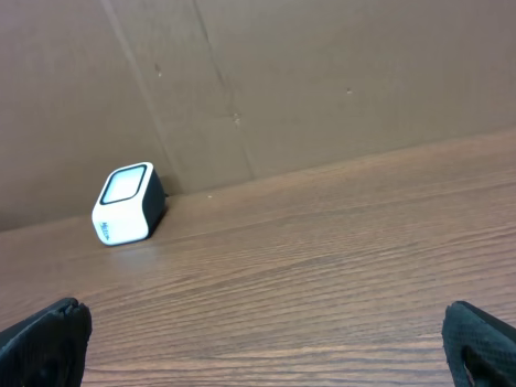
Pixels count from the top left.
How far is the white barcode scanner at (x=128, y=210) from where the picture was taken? 54.7cm
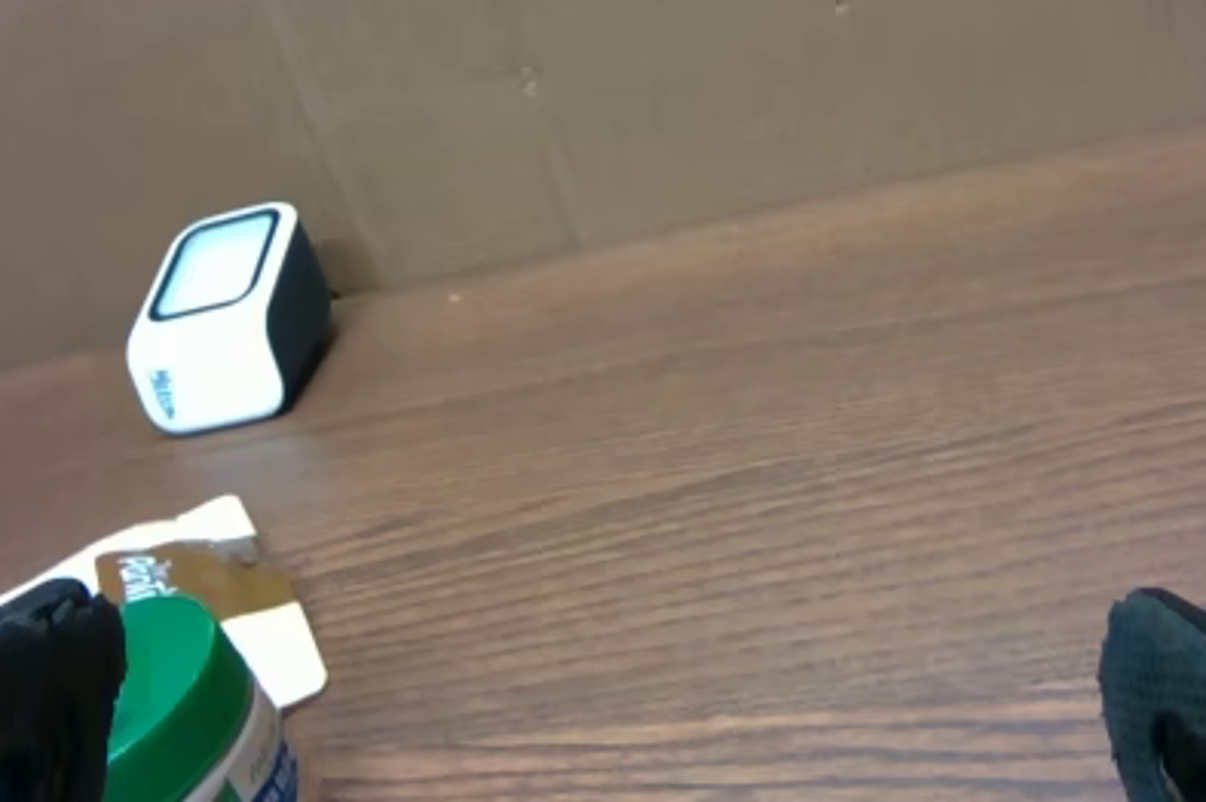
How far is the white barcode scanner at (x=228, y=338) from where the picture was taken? 54.7cm
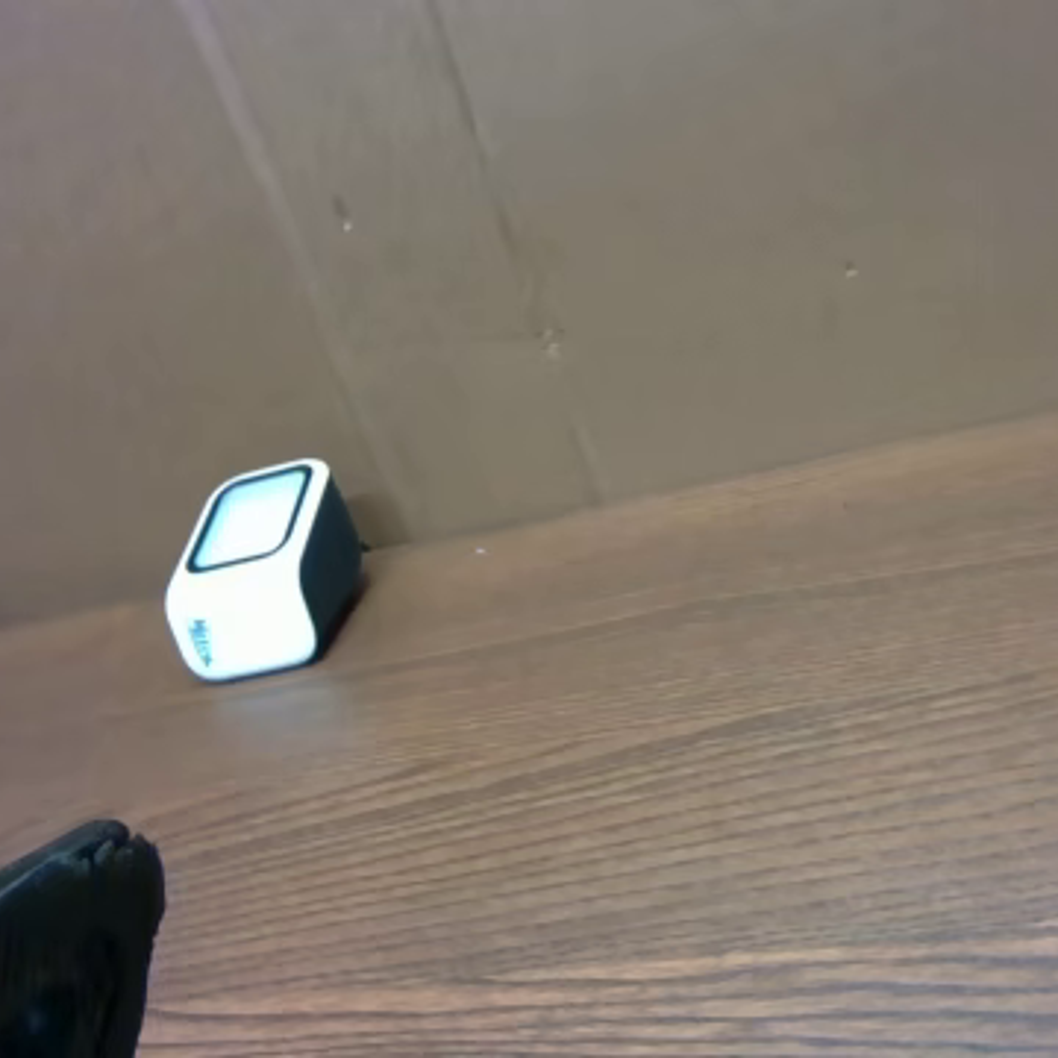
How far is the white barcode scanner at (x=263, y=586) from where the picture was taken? 54.7cm
